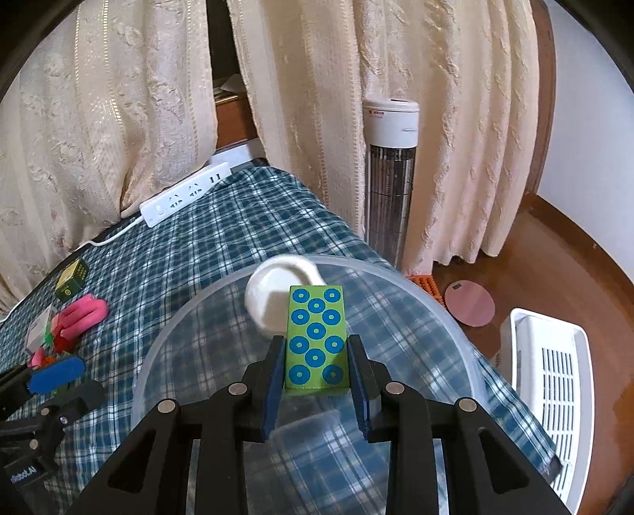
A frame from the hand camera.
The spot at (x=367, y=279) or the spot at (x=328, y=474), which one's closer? the spot at (x=328, y=474)
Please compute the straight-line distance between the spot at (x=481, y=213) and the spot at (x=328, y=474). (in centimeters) about 114.3 cm
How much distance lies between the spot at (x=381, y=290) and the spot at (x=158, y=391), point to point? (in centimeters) about 19.5 cm
